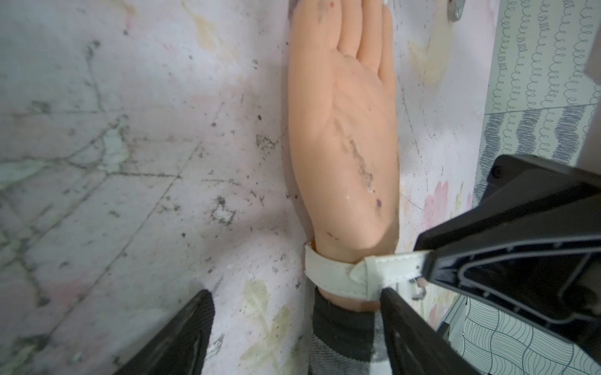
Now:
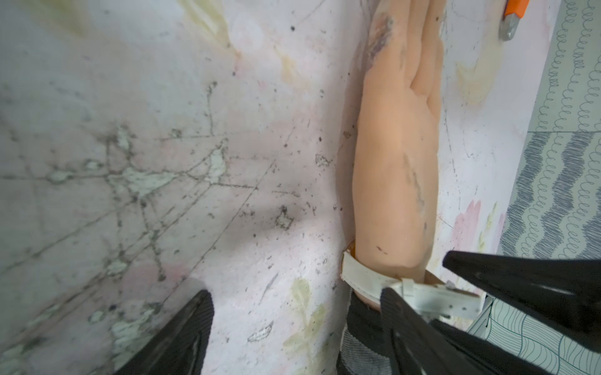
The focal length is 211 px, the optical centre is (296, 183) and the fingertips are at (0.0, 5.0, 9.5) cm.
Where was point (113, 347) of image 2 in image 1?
out of view
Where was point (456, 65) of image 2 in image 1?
[408, 43]
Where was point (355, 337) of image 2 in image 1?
[320, 339]
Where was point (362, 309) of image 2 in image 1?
[323, 305]
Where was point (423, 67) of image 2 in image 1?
[367, 37]
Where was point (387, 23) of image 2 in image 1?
out of view
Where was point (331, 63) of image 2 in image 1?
[262, 30]
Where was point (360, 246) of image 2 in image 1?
[316, 236]
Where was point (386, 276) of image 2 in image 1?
[345, 263]
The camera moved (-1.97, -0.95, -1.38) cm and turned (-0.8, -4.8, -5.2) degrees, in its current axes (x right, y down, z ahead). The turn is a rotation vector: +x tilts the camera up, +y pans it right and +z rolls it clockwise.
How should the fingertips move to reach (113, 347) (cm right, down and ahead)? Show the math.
In image 1: out of view, so can't triangulate
Depth by eye: about 7.8 cm
Right of the camera: about -6.8 cm
Down from the camera: about 5.7 cm
From the fingertips = (right, down, depth) - fingertips = (-6.8, 5.7, 7.8) - (0.0, 5.0, 9.5) = (-6.8, 0.7, -1.7) cm
Between the fingers? no
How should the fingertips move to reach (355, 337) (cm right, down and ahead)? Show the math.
In image 1: (320, 339)
Lens distortion: small
Corrected for the turn = (320, 339) rotated by (0.8, 4.8, 5.2) degrees = (324, 338)
Disparity in x = 324 - 355 = -31 px
Pixels from centre = 324 - 296 = 28 px
Depth = (focal length * move right - pixels from centre * move ahead) / disparity = (211 * (-1.97) - 28 * (-1.38)) / (-31) = (-415.67 - (-38.64)) / (-31) = -377.03 / (-31) = 12.2 cm
Right of the camera: about 3.4 cm
Down from the camera: about 8.4 cm
From the fingertips = (right, down, depth) - fingertips = (3.4, 8.4, 12.2) - (0.0, 5.0, 9.5) = (3.4, 3.4, 2.7) cm
Between the fingers? no
